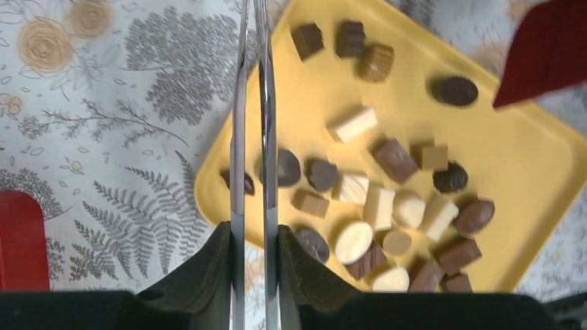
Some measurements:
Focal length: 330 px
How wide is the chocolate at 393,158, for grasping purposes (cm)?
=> 2.3 cm.
